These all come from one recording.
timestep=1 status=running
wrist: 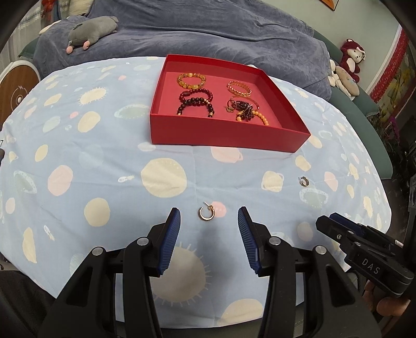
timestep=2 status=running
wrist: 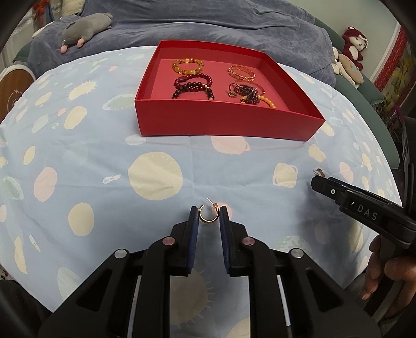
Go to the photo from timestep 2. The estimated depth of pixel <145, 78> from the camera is 6.1 inches.
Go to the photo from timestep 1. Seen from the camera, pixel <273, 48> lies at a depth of 35.6 inches.
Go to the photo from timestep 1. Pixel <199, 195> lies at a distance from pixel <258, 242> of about 4.3 inches.
